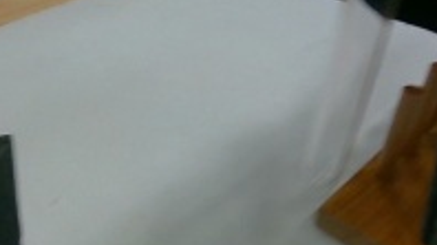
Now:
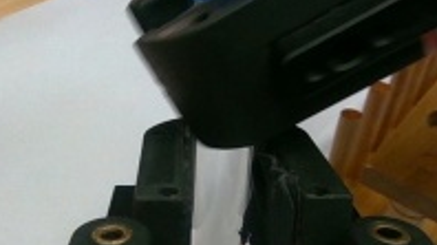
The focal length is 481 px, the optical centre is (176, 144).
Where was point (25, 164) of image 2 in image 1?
[95, 133]
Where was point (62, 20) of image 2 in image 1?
[122, 6]
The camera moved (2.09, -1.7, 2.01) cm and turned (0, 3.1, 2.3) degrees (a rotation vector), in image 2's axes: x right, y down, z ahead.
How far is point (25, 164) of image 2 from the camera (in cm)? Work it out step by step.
Same point in image 1: (95, 133)
Lens distortion: small
With the camera's turn undone = (95, 133) rotated by (0, -3.1, -2.3) degrees = (68, 137)
Parallax in x = 68 - 25 = 43 px
Pixels from centre = 68 - 176 = -108 px
Depth = (focal length * move right - pixels from centre * move ahead) / parallax = (481 * 2.09 - (-108) * 2.01) / 43 = (1005.29 - (-217.08)) / 43 = 1222.37 / 43 = 28.4 cm
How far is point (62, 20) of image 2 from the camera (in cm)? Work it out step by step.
Same point in image 1: (122, 6)
Lens distortion: small
With the camera's turn undone = (122, 6) rotated by (0, -3.1, -2.3) degrees = (90, 8)
Parallax in x = 90 - 62 = 28 px
Pixels from centre = 90 - 176 = -86 px
Depth = (focal length * move right - pixels from centre * move ahead) / parallax = (481 * 2.09 - (-86) * 2.01) / 28 = (1005.29 - (-172.86)) / 28 = 1178.15 / 28 = 42.1 cm
